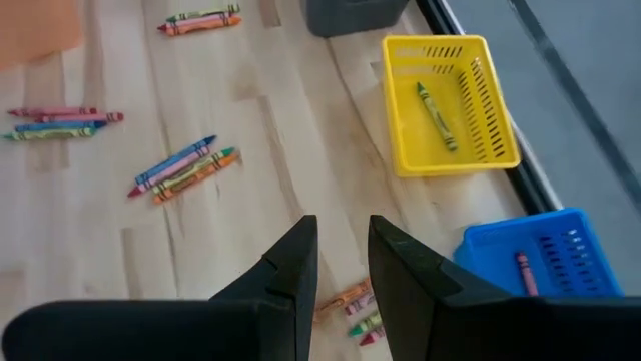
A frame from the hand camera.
Input: Judged from the camera's view, is the sentence 'the green crayon is not on the gripper's right' false or true?
Output: false
Input: Which edge of the green crayon, left or right as the camera sees it, should a person grab to hold it at the end farthest from the gripper?
Output: right
